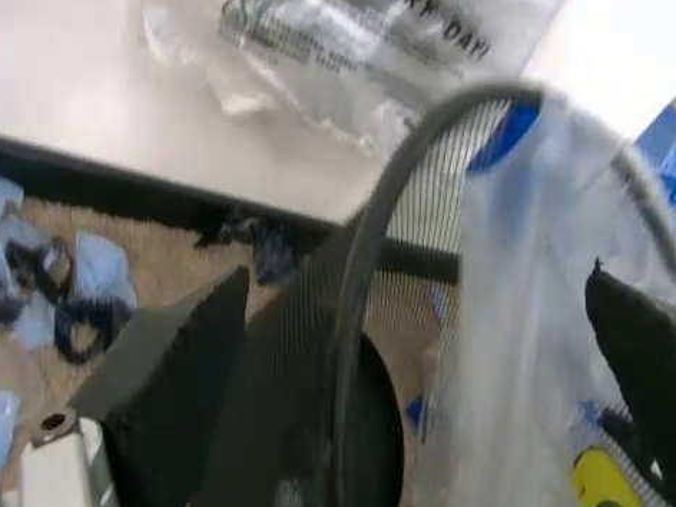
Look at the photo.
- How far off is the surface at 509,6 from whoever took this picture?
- It's 39.7 cm away.
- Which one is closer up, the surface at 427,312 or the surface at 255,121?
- The nearer one is the surface at 255,121.
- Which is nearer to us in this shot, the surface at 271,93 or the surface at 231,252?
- Should be the surface at 271,93.
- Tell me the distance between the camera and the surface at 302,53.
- Approximately 37.3 cm.
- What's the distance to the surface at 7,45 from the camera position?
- 39.6 cm.
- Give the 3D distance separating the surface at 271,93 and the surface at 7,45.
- Just about 20.9 cm.
